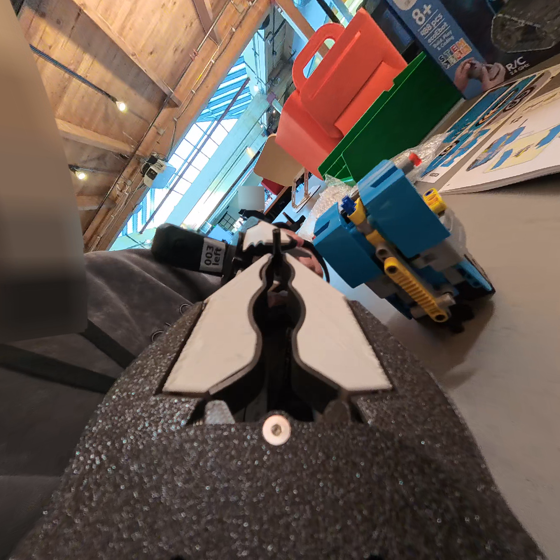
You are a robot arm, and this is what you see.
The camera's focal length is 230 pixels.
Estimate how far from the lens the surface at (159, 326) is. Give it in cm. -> roughly 31.2 centimeters
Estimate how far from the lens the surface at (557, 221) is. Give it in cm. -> roughly 15.9 centimeters
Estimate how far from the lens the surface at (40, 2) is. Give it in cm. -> roughly 211.2 centimeters
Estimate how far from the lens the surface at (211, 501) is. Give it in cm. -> roughly 4.2 centimeters
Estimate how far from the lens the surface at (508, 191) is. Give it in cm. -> roughly 20.8 centimeters
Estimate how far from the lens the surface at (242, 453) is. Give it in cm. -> roughly 4.8 centimeters
